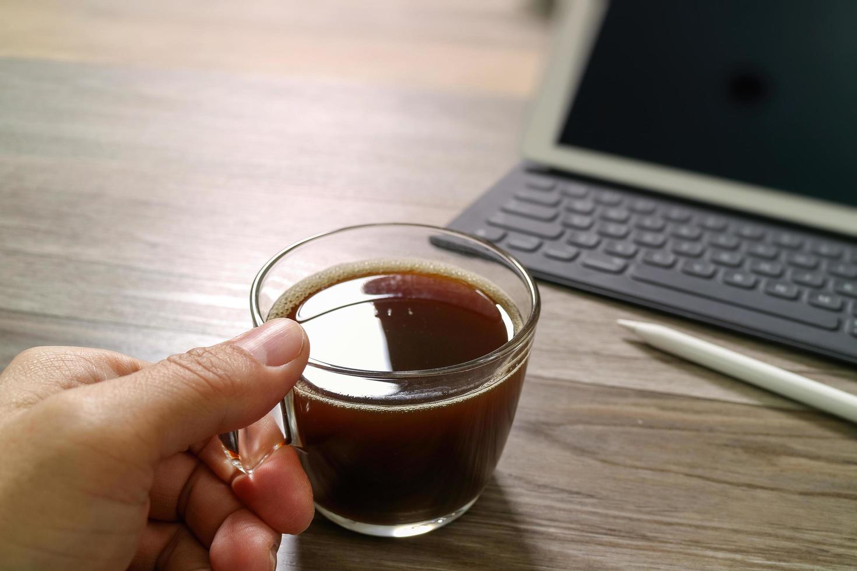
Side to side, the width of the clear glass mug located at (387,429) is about eight centimetres.
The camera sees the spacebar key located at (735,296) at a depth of forty-three centimetres.
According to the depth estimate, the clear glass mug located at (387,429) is twenty-nine centimetres from the camera.
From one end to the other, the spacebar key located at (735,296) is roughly nine centimetres.
